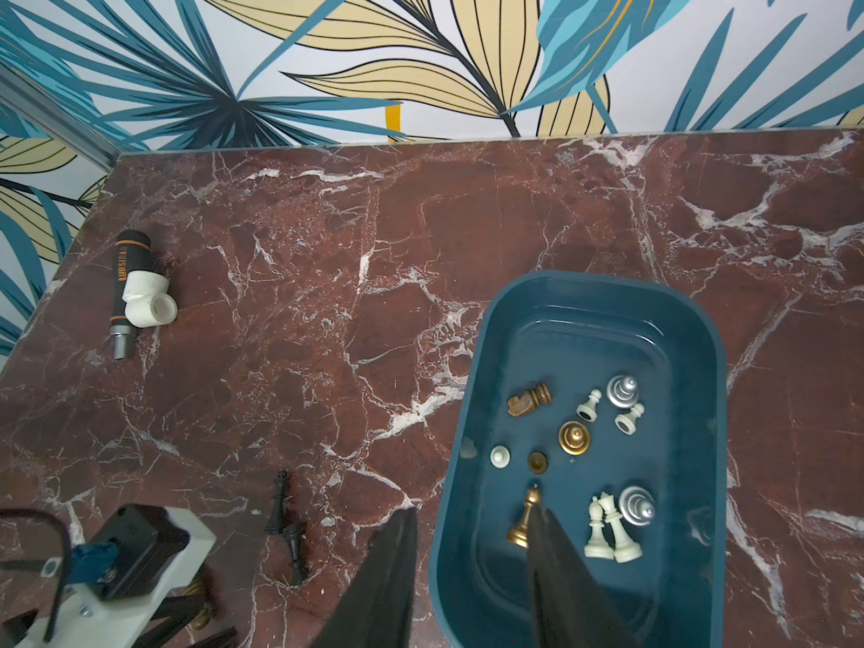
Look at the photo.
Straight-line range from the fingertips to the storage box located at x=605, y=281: 8.6 inches.
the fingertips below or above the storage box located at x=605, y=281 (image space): Below.
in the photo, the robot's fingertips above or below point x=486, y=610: Above.
